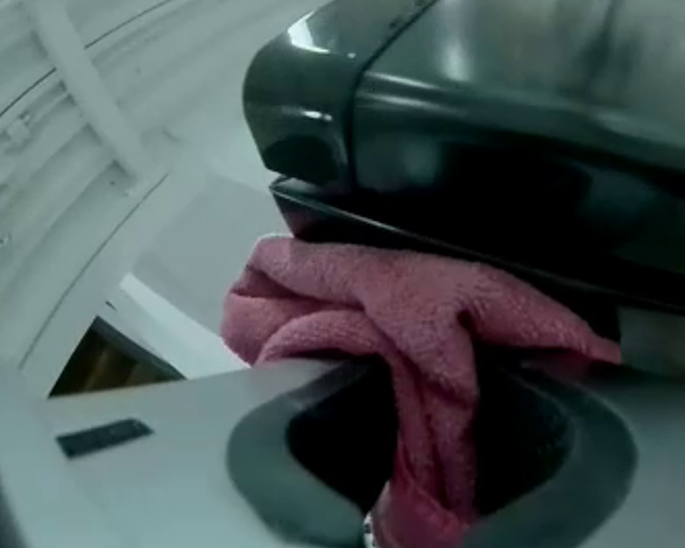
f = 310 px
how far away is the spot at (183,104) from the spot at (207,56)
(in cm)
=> 32.3cm
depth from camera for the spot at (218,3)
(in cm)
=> 142.9cm
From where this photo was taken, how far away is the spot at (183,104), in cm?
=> 166.3cm
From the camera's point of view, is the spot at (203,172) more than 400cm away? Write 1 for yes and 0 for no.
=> 0
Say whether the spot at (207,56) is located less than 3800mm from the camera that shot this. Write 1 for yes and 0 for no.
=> 1
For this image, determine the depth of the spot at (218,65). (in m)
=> 1.693m
